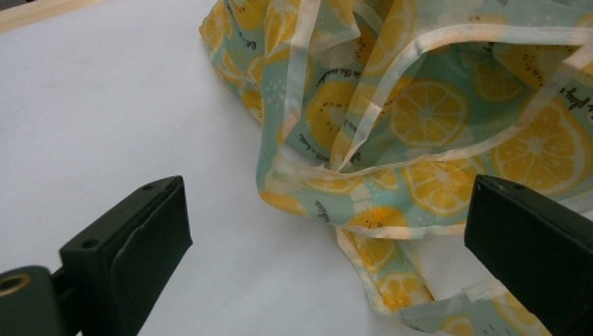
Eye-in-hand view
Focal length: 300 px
- For this photo, is the spot at (520, 286) or the spot at (52, 171) closer to the camera?
- the spot at (520, 286)
- how far the spot at (506, 195) from the spot at (52, 171)
[cm]
- about 29.1 cm
- Which object lies further away from the lens, the spot at (88, 72) or the spot at (544, 247)?
- the spot at (88, 72)
- Okay, the spot at (116, 104) versus the spot at (403, 265): which one's closer to the camera?
- the spot at (403, 265)
- What is the direct line distance between the spot at (520, 286) and the spot at (116, 104)? [cm]
- about 30.3 cm
- From the camera, how far is the spot at (506, 195)? [cm]
- about 7.6 cm
